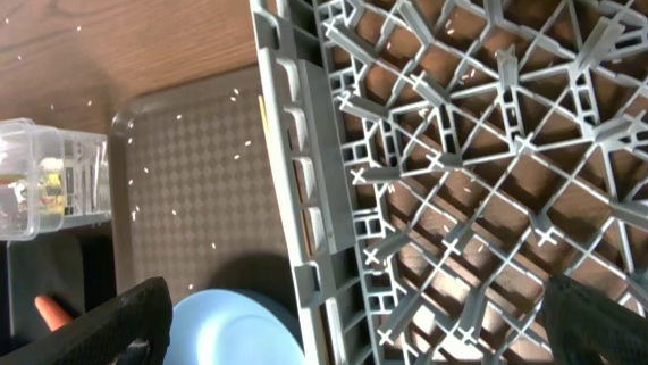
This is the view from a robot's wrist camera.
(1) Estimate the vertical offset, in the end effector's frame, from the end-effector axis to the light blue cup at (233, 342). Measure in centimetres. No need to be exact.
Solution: Move 26 cm down.
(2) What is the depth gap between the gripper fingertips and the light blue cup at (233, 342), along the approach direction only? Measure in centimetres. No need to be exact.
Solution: It's 21 cm.
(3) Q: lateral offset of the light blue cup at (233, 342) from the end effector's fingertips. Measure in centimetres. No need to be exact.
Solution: Just about 14 cm to the left.
